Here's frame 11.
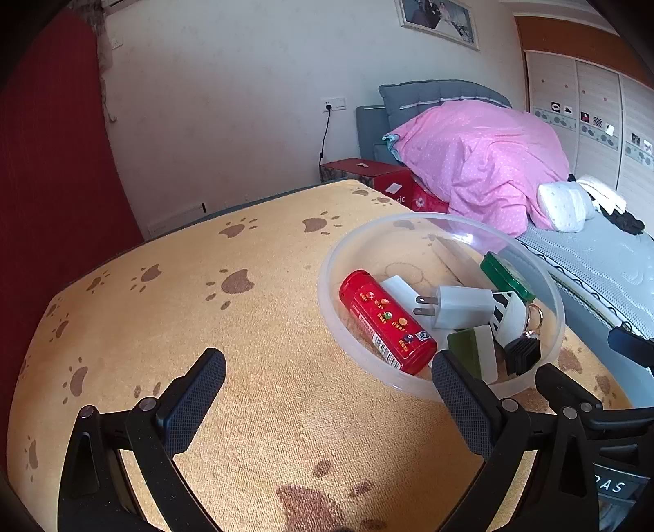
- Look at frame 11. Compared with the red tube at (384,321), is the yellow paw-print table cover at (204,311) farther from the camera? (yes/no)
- yes
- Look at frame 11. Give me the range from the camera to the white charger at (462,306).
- 15.4 cm
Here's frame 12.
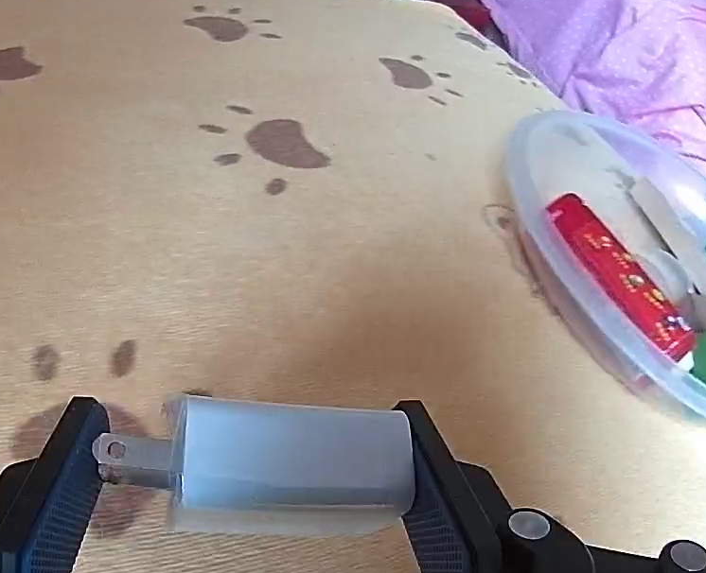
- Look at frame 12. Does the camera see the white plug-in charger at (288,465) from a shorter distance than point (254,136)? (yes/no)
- yes
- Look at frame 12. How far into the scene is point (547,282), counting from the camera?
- 26.5 cm
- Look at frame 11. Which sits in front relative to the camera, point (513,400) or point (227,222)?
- point (513,400)
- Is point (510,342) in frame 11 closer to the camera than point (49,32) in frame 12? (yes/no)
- yes
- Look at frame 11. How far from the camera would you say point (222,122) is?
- 116.8 cm
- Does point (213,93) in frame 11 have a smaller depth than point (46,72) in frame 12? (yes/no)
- no
